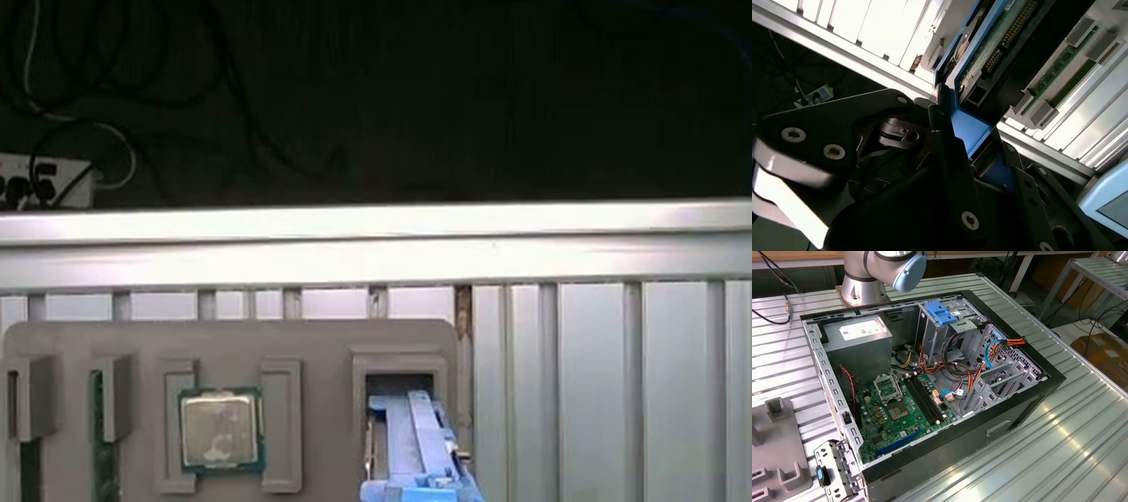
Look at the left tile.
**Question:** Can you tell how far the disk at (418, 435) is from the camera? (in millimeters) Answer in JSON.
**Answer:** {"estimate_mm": 193}

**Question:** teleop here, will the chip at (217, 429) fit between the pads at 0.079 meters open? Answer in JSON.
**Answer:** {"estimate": true}

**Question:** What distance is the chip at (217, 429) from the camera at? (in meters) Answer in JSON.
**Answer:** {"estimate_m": 0.318}

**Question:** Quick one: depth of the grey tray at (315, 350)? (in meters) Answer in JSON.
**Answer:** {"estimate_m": 0.330}

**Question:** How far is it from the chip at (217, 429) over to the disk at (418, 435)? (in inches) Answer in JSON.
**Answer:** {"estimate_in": 6.0}

